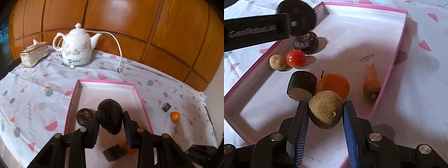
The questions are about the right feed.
the brown kiwi-like fruit at [325, 110] width across (m): 0.027
less depth (the brown kiwi-like fruit at [325, 110] vs the small tan fruit at [277, 62]): brown kiwi-like fruit
